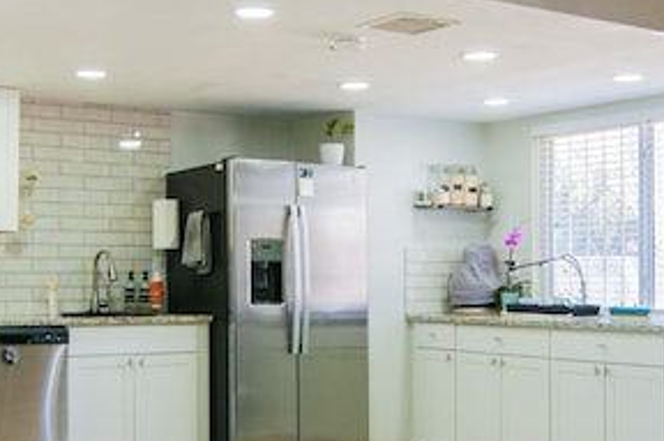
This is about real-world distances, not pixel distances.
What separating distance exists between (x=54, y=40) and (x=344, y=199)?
2222mm

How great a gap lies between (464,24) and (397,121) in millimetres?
2443

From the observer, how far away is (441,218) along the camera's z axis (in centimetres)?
713

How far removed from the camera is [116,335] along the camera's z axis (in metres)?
5.92

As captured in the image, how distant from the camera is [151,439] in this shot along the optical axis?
6.00 m

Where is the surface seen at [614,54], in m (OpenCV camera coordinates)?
(1.28, -0.75, 5.19)

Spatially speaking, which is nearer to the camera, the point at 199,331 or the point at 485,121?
the point at 199,331

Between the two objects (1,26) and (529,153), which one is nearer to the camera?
(1,26)

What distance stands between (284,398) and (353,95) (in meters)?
1.72

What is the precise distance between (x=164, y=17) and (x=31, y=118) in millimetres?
2237

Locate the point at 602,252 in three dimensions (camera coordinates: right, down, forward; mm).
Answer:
(1584, 192, 6662)

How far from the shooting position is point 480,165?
24.3 feet

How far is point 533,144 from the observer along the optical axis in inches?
279

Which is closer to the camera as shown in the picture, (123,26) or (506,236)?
(123,26)

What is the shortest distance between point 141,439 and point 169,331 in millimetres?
602

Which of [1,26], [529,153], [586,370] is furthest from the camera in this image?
[529,153]

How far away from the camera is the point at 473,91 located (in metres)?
6.15

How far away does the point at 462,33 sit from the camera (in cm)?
471

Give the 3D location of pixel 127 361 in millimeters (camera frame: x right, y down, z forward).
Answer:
(-1093, 753, 5952)

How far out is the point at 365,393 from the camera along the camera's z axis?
6.51m

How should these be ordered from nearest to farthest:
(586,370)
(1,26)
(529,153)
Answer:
(1,26), (586,370), (529,153)

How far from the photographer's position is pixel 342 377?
21.1 ft

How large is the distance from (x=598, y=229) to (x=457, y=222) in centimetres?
92
